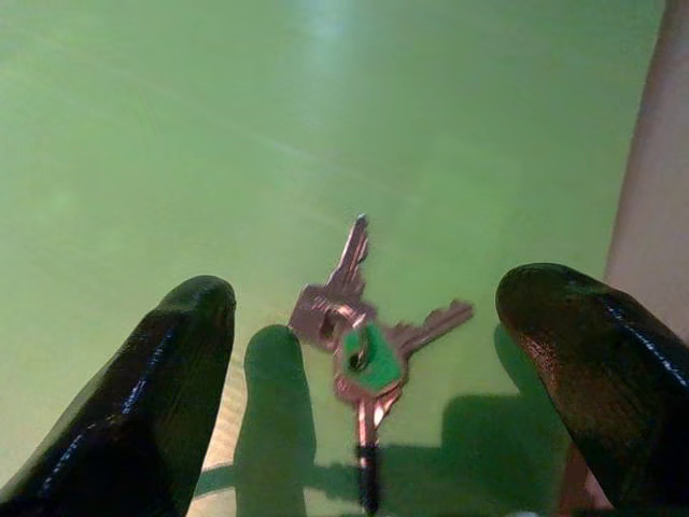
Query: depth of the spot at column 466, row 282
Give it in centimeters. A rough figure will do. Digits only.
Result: 14
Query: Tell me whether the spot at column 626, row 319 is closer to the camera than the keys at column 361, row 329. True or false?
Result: True
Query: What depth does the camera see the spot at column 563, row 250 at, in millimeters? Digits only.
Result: 147
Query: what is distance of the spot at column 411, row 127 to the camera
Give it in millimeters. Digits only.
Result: 167
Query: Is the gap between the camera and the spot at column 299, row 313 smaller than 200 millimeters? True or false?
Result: True
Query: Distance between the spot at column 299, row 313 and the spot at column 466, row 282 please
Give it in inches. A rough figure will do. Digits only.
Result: 2
